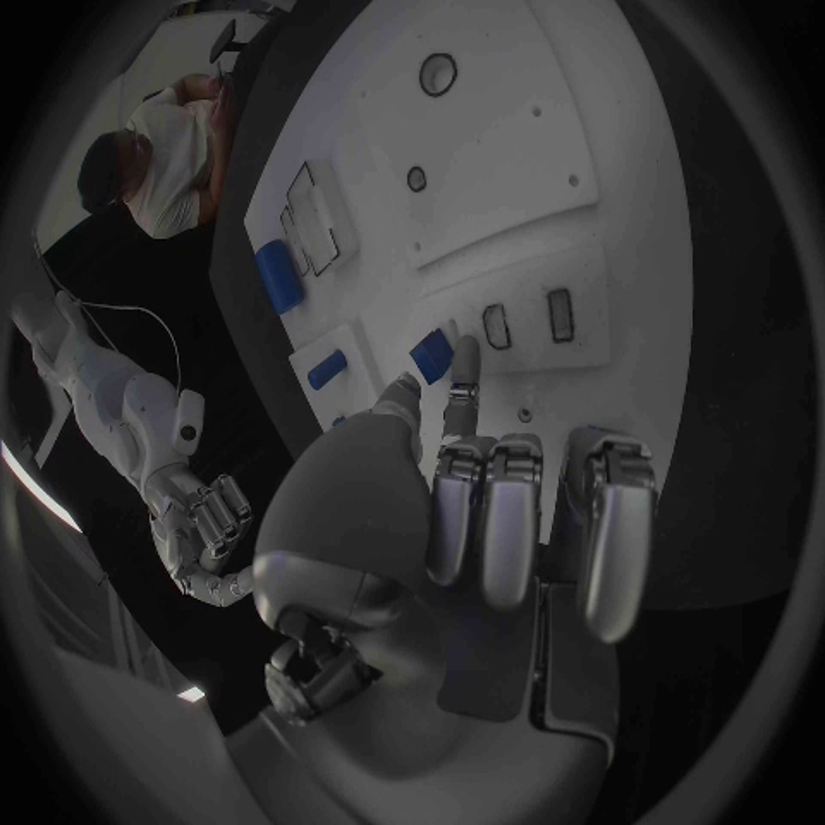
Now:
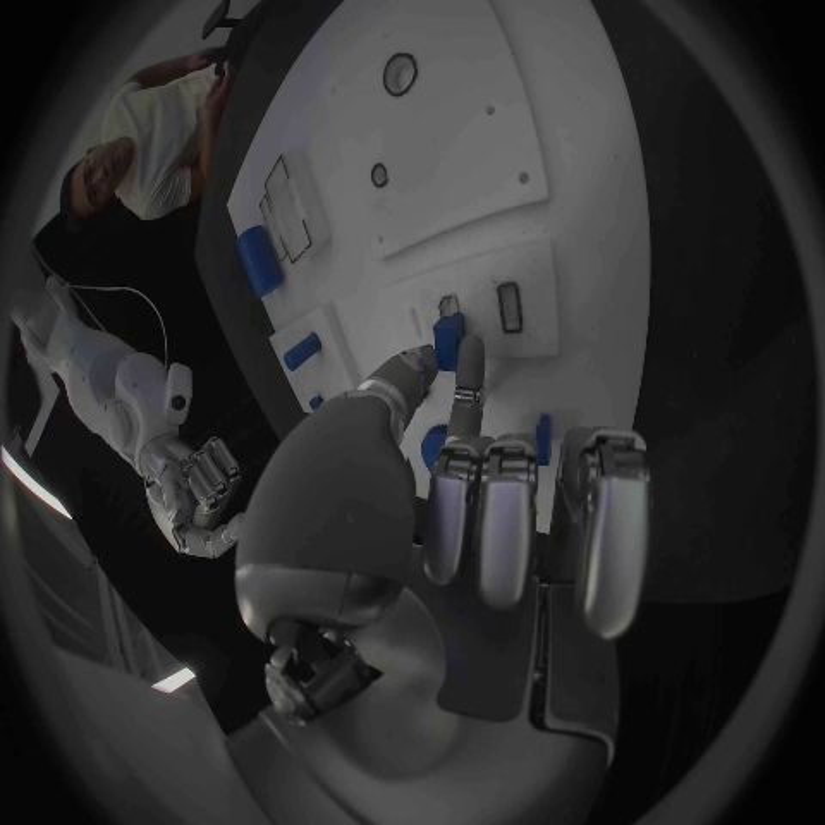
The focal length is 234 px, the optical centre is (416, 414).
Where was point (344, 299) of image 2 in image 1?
[373, 314]
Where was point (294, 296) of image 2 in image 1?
[317, 312]
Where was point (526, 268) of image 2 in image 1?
[579, 274]
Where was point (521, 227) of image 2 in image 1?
[570, 232]
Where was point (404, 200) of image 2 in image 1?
[445, 203]
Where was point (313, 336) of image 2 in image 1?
[338, 353]
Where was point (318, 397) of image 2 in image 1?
[341, 418]
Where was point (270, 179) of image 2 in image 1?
[293, 189]
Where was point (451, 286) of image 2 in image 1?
[495, 294]
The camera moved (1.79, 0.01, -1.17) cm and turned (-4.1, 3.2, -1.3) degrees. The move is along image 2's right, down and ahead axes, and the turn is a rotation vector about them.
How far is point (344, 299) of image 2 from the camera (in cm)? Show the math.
Same point in image 1: (373, 314)
Lens distortion: too large to triangulate
Depth by eye ~ 18.1 cm
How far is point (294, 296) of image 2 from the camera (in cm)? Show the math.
Same point in image 1: (317, 312)
Lens distortion: too large to triangulate
Depth by eye ~ 21.2 cm
